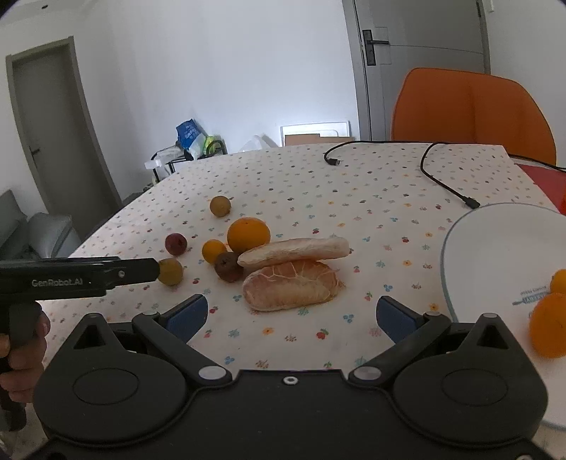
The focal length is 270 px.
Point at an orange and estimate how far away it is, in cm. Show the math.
Position in the image: (248, 234)
Endpoints: (228, 241), (267, 225)
Apparent span = √((267 - 228)² + (241 - 225)²) = 42 px
Actual span ≈ 3.8 cm
Depth = focal length · actual span / apparent span = 270 · 3.8 / 42 = 24.4 cm
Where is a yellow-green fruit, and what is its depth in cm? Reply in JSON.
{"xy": [169, 267], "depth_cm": 21.8}
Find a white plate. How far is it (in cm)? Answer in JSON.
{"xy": [502, 256], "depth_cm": 16.2}
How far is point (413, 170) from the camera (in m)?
0.336
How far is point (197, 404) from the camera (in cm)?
4.5
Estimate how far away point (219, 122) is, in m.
1.757
